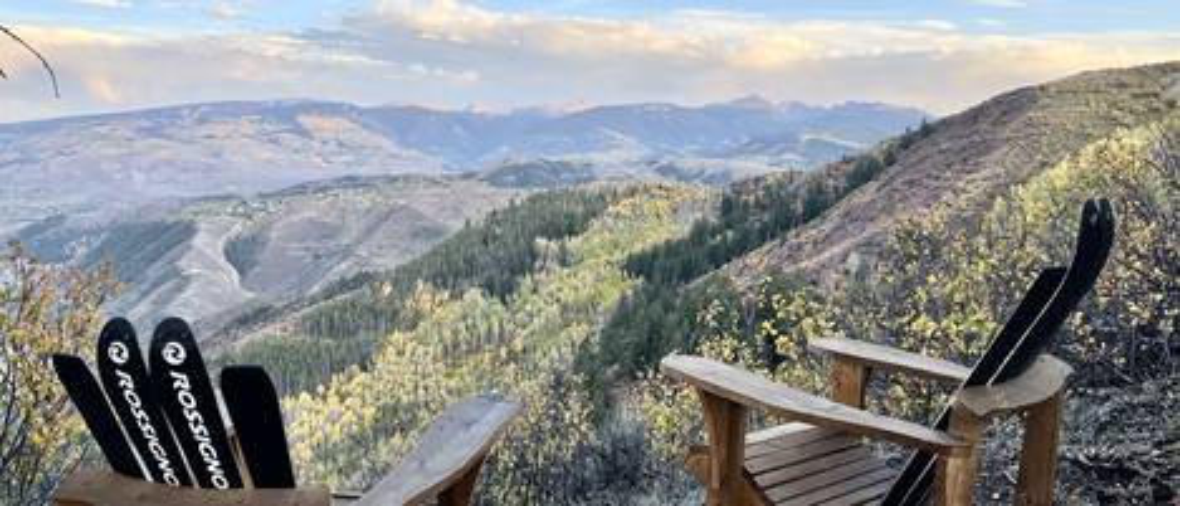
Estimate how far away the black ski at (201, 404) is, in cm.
212.3
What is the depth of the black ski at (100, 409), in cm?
218.9
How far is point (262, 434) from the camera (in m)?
2.104
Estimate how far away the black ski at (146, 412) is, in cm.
213.9
